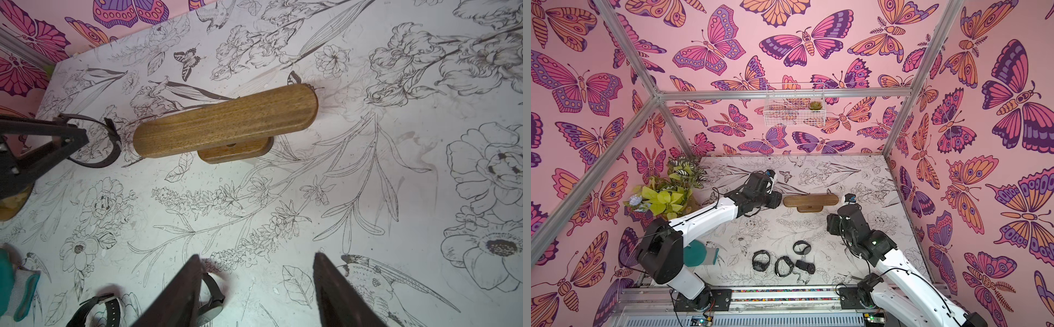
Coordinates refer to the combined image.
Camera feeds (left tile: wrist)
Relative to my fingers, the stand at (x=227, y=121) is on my left.
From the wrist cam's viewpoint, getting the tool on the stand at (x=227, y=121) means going up.
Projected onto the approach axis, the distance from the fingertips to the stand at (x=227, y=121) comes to 0.161 m.
